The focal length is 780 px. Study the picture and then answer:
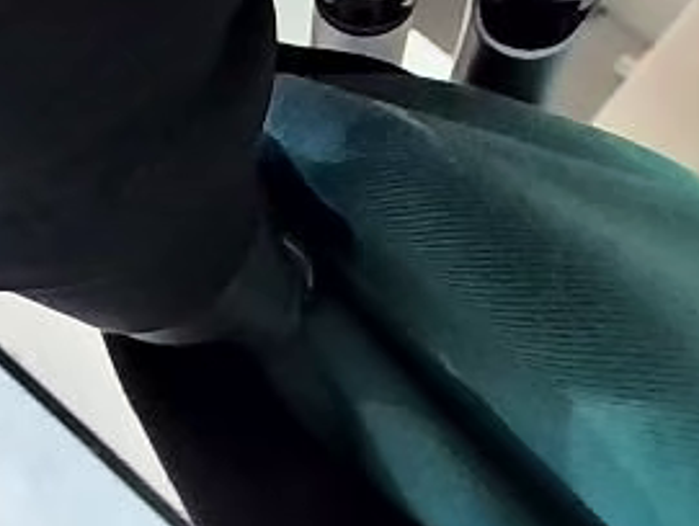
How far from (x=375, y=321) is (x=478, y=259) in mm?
16

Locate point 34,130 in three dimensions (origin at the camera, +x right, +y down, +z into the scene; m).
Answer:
(-0.023, -0.010, 0.054)

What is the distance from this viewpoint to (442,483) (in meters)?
0.09

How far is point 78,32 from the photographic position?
0.167 ft

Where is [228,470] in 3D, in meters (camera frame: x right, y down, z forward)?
(-0.015, 0.026, 0.095)

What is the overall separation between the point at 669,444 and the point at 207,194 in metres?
0.06

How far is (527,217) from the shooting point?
0.298ft

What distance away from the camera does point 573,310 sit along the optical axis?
0.09 metres

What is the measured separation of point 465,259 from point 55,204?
4.9 centimetres

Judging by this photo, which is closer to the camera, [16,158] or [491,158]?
[16,158]

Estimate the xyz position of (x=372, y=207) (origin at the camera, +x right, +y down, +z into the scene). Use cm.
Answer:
(0.3, -0.7, 9.7)

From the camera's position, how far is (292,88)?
104 mm

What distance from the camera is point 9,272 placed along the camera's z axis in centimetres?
6.4

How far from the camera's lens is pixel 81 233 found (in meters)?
0.06

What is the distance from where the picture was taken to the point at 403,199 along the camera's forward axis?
95mm

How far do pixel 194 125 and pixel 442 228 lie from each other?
38 mm

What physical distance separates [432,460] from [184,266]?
39mm

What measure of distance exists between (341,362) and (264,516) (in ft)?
0.07

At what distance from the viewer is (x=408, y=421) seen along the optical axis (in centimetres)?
9.5
